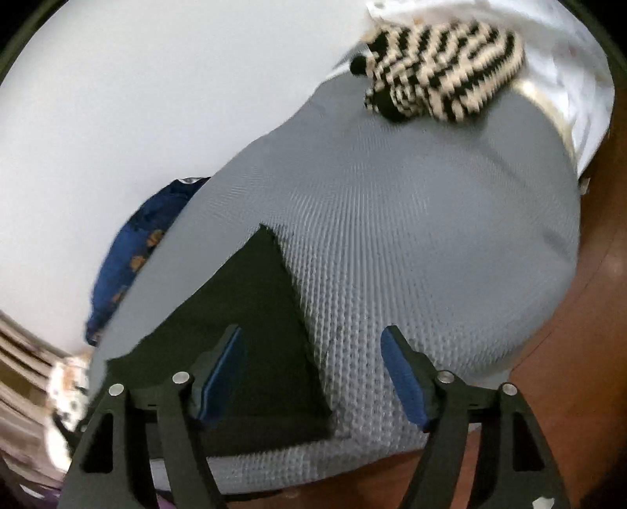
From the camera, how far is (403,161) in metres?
0.246

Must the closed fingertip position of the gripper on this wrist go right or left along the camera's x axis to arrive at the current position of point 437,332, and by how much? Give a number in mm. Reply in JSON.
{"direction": "right", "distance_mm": 73}

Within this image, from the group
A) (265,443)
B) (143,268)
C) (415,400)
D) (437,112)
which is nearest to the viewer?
(415,400)

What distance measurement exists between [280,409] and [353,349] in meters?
0.061

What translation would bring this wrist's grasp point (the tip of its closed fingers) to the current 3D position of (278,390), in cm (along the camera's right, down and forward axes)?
(-2.3, 4.5, 1.2)

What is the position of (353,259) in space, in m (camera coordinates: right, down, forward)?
(0.032, -0.005, 0.183)

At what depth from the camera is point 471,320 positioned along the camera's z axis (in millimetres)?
119

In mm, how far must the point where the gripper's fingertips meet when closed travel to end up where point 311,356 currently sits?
28

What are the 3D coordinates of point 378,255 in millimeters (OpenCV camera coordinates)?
(50, -8, 178)

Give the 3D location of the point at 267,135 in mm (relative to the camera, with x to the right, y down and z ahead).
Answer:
(-100, -292, 484)

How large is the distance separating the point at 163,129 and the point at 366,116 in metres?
0.472

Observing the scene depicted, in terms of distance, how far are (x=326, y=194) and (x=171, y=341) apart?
0.248 meters

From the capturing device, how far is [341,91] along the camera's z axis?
41.8cm

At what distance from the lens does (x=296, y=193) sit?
0.274 m

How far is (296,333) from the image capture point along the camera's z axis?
0.527 ft

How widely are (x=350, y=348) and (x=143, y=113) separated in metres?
0.653

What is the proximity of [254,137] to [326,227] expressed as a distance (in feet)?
1.519

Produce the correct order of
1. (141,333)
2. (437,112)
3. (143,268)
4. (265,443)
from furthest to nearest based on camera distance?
(143,268) > (141,333) > (437,112) > (265,443)

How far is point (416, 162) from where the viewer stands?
0.236 m

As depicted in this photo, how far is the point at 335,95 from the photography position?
0.431m

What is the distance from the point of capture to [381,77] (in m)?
0.284

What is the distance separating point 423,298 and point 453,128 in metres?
0.238

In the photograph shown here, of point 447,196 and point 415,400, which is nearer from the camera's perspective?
point 415,400

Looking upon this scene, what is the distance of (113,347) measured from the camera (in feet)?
1.517

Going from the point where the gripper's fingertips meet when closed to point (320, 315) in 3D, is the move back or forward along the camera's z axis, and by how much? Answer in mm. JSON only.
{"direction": "forward", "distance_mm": 32}

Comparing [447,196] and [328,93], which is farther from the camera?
[328,93]

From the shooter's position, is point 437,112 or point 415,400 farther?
point 437,112
